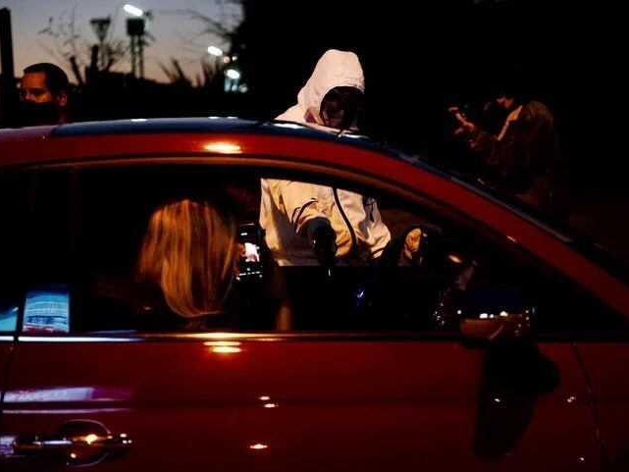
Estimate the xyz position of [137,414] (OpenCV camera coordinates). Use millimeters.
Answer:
(-411, 415, 2504)

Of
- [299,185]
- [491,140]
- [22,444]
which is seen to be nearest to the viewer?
[22,444]

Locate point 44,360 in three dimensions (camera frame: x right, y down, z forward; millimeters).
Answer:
(-643, 297, 2567)

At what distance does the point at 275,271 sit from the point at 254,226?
0.35 meters

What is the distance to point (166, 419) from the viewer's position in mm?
2504

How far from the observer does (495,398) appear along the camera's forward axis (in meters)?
2.57

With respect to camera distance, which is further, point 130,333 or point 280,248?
point 280,248

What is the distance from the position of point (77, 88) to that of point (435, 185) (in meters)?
12.3

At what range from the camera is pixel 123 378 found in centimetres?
254

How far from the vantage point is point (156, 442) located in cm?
249

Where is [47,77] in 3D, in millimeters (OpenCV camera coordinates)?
(-1403, -836, 5667)

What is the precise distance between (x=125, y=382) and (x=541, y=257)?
1.05 meters

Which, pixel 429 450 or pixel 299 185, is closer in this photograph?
pixel 429 450

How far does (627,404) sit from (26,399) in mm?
1422

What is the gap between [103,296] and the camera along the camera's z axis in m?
2.78

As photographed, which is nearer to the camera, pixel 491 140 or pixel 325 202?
pixel 325 202

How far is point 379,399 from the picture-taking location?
99.9 inches

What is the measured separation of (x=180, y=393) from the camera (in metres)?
2.53

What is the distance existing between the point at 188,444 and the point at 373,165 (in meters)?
0.82

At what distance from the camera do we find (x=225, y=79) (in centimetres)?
1617

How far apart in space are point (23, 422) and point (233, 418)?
1.59 feet

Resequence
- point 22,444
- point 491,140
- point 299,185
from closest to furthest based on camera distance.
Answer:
point 22,444
point 299,185
point 491,140

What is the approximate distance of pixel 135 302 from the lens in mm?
2894
